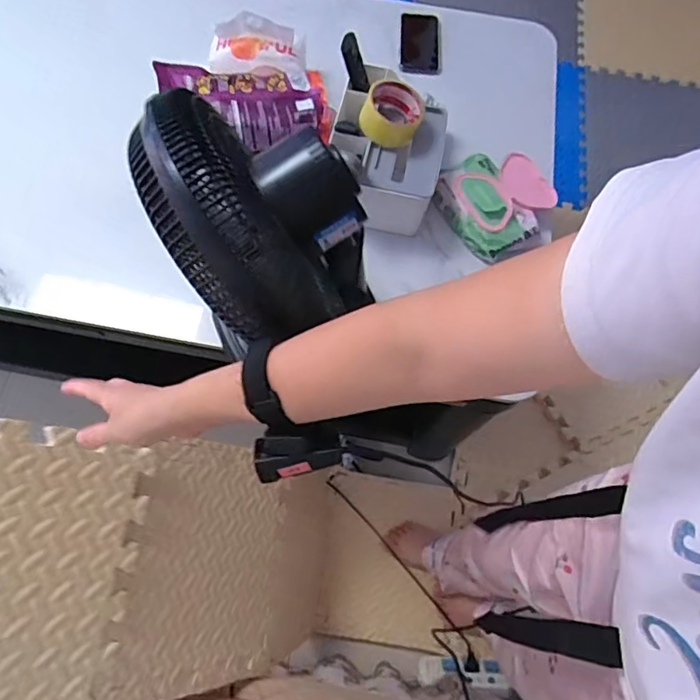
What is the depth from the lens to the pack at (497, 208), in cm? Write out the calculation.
Opposite edges: (470, 155), (531, 248)
True size parallel to the image plane ≈ 18.5 cm
Apparent size = √((531 - 470)² + (248 - 155)²) = 111 px
Focal length ≈ 540 px
Distance = focal length × true size / apparent size = 540 × 18.5 / 111 = 90.0 cm
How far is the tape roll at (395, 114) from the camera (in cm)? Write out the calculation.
Opposite edges: (405, 83), (377, 145)
True size parallel to the image plane ≈ 10.7 cm
Apparent size = √((405 - 377)² + (145 - 83)²) = 68 px
Distance = focal length × true size / apparent size = 540 × 10.7 / 68 = 85.0 cm
